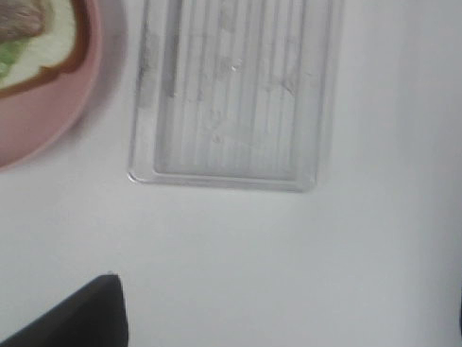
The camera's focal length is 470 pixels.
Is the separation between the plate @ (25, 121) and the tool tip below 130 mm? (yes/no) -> no
